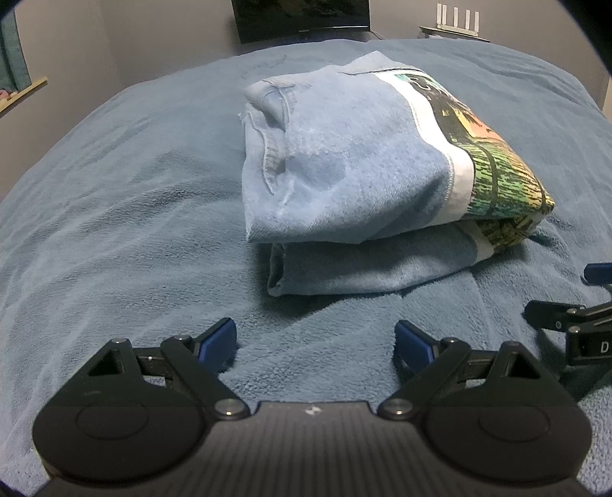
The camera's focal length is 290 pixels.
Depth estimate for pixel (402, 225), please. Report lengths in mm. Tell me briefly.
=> The camera sees pixel (402, 225) at a depth of 156 mm.
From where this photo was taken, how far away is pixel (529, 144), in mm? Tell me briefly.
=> The depth of pixel (529, 144) is 318 mm.
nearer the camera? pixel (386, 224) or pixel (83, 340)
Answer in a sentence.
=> Pixel (386, 224) and pixel (83, 340) differ in depth, and the closer of them is pixel (386, 224).
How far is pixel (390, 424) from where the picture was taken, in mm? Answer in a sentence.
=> Relative to the camera, pixel (390, 424) sits at a depth of 53 mm.
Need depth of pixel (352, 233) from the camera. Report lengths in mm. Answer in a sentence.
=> The distance from the camera to pixel (352, 233) comes out to 148 mm.
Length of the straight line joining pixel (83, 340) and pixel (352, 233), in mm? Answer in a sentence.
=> The segment joining pixel (83, 340) and pixel (352, 233) has a length of 239 mm.
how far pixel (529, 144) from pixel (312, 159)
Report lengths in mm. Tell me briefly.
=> Straight-line distance, pixel (529, 144) to pixel (312, 159): 384 mm.
